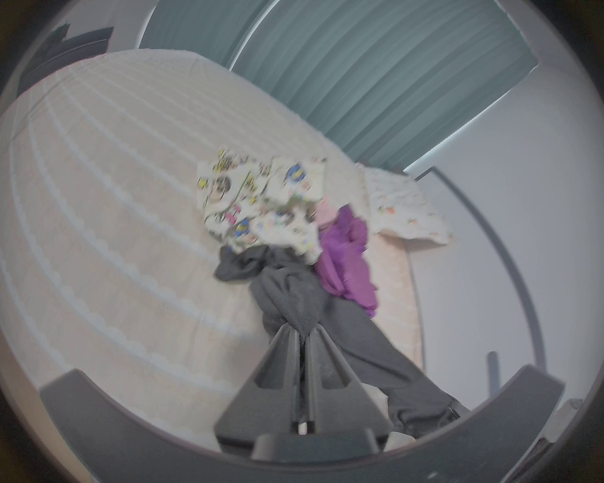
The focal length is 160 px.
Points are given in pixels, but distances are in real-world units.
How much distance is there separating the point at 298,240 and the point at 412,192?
917 millimetres

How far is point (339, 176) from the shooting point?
2.382 feet

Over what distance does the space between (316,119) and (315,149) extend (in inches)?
29.39

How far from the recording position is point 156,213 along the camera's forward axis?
0.193 metres

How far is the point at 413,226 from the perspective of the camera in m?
0.631

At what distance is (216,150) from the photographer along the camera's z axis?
1.063ft

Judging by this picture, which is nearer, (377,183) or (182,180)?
(182,180)

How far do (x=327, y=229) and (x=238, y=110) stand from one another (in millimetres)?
570

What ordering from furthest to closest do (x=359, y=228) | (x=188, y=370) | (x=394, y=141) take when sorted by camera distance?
(x=394, y=141) > (x=359, y=228) > (x=188, y=370)

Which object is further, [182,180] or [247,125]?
[247,125]

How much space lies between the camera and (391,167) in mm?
1364

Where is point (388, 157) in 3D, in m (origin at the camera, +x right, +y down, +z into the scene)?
(0.807, -0.780, 1.300)

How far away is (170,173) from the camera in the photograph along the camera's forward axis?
0.754 feet

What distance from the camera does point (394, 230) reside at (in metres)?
0.634

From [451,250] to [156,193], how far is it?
3.246 feet

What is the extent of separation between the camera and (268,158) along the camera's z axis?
1.431 feet

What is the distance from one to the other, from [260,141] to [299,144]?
23.2cm

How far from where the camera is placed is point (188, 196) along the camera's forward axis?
0.777ft

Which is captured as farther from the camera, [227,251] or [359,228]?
[359,228]

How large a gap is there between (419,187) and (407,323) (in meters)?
0.912

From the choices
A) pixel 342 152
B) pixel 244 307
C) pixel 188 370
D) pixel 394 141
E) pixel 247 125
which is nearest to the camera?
pixel 188 370

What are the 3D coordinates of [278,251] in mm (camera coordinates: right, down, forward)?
(-31, 14, 218)

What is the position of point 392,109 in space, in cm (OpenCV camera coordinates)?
(73.3, -106.1, 97.8)
